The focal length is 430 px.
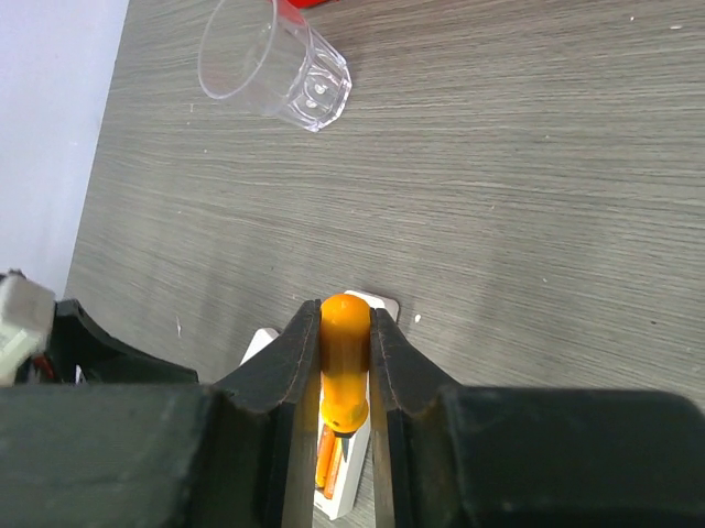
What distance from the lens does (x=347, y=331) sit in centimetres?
12.4

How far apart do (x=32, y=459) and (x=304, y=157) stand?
13.63 inches

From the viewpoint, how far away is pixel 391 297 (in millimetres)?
294

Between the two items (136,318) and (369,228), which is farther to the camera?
(136,318)

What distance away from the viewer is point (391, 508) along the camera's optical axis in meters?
0.064

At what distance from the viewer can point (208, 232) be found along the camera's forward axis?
17.01 inches

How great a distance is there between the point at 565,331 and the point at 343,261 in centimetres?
15.8

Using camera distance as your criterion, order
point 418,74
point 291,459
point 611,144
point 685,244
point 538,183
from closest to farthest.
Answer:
point 291,459 < point 685,244 < point 611,144 < point 538,183 < point 418,74

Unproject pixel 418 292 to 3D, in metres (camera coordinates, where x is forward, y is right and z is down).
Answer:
(0.282, 0.042, 0.019)

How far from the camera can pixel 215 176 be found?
1.428 feet

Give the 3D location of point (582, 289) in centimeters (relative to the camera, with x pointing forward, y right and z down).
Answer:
(22.4, 11.9, 1.4)

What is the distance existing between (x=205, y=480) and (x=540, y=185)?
0.244m

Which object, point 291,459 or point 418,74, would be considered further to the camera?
point 418,74

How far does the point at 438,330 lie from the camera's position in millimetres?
270

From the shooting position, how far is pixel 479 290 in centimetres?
25.7

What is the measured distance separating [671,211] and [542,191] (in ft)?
0.201

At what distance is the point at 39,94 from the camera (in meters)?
0.611

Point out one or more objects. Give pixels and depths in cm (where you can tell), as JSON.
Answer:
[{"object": "orange-handled screwdriver", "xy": [345, 363], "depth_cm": 12.8}, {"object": "clear plastic cup", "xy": [275, 66]}]
